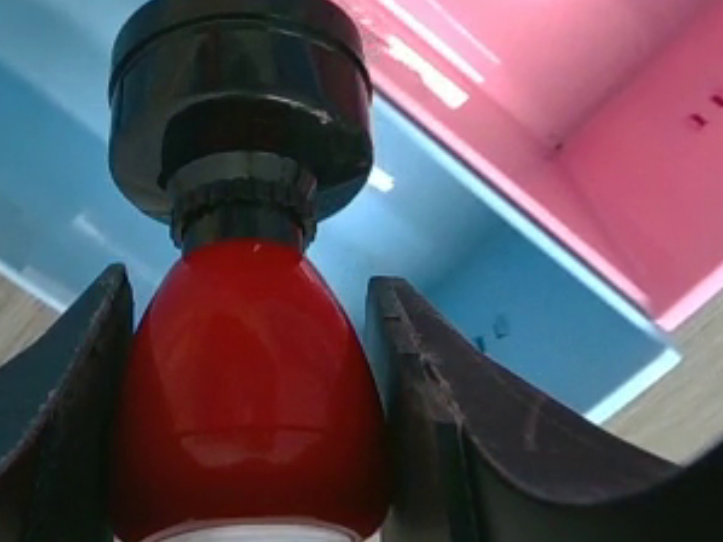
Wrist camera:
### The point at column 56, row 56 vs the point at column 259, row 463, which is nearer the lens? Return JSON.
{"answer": "point at column 259, row 463"}

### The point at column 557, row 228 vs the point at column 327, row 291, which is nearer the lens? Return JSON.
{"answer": "point at column 327, row 291"}

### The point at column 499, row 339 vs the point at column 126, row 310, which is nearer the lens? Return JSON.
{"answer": "point at column 126, row 310"}

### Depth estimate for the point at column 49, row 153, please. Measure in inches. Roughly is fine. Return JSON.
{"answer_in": 9}

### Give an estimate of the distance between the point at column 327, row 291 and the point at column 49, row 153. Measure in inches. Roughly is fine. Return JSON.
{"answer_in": 5}

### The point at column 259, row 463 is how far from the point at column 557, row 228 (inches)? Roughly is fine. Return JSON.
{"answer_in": 4}

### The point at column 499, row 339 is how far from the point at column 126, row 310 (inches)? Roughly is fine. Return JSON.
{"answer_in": 5}

